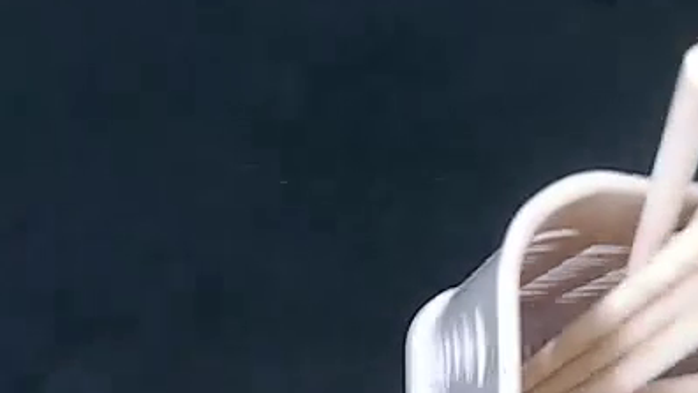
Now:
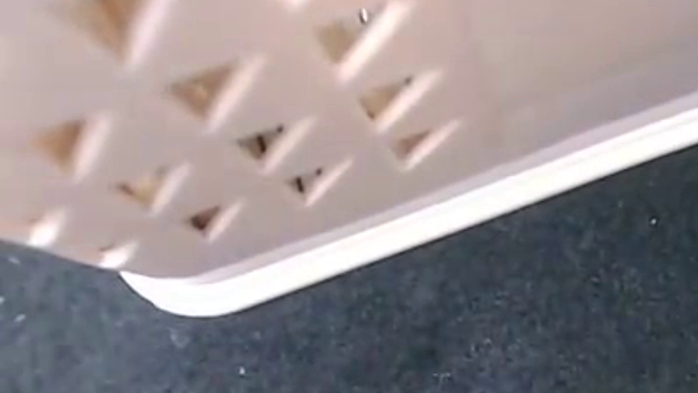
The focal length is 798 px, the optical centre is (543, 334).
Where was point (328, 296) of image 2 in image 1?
out of view
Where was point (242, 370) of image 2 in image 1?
out of view
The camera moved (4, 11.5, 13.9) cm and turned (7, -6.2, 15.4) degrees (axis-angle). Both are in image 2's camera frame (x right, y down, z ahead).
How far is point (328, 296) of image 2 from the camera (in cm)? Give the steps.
Match in image 1: out of view, so can't triangulate
Depth ≈ 14.5 cm
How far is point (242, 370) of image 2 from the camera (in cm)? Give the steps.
Match in image 1: out of view, so can't triangulate
Depth ≈ 14.4 cm
